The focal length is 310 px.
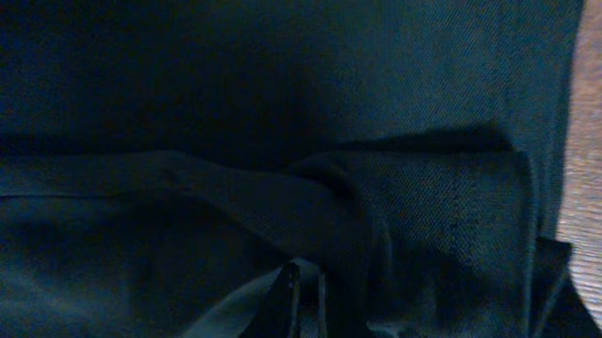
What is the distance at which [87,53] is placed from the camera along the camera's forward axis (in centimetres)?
11.9

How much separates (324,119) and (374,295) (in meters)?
0.062

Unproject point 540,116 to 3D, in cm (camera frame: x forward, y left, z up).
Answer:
(10.1, -8.1, 1.7)

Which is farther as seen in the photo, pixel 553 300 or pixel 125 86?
pixel 125 86

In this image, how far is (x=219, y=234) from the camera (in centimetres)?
11.5

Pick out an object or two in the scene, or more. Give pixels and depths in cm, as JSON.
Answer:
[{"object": "shirt", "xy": [414, 216], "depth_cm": 9.8}]

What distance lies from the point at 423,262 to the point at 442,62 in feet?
0.219

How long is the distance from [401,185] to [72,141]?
128 millimetres

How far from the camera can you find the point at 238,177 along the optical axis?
0.112 metres

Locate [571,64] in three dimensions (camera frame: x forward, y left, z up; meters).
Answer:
(0.099, -0.089, 0.034)

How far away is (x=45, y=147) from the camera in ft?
0.406

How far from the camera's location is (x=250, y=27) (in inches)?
4.31

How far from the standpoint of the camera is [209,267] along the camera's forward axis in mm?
114

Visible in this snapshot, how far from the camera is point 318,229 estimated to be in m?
0.105

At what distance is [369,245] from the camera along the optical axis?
0.101 m
